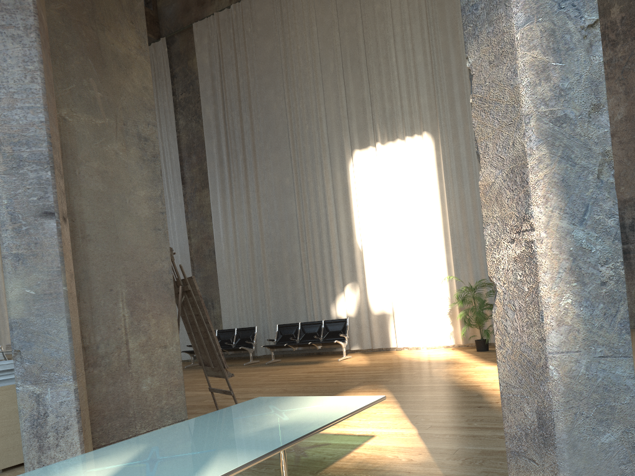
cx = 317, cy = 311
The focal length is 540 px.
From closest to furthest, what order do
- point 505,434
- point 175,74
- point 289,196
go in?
point 505,434
point 289,196
point 175,74

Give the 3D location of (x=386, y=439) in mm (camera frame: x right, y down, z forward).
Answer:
(552, 1028, 4391)

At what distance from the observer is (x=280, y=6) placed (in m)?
12.6

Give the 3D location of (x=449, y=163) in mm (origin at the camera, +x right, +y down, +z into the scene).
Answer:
(2641, -2948, 10872)

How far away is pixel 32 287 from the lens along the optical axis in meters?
3.13

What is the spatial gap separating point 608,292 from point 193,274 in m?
13.6

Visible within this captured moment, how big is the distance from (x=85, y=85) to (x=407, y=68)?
8385mm

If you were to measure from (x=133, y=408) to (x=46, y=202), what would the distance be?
193 cm

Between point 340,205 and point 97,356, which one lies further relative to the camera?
point 340,205

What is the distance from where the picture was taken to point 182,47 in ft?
47.3

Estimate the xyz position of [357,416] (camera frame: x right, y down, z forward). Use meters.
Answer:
(0.39, 1.04, 5.37)

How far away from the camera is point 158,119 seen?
14.7 meters

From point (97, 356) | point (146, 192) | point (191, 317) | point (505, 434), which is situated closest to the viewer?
point (505, 434)

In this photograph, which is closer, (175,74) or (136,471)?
(136,471)

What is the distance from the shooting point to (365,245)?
1185cm

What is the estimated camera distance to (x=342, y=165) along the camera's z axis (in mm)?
12070

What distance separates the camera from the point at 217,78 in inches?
537

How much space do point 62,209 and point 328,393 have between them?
4.41 m

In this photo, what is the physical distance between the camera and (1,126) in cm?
311

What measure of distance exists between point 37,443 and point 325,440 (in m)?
2.22

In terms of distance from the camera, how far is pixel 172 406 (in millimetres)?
4839

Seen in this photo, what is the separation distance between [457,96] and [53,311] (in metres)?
9.67

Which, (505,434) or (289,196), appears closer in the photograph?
(505,434)
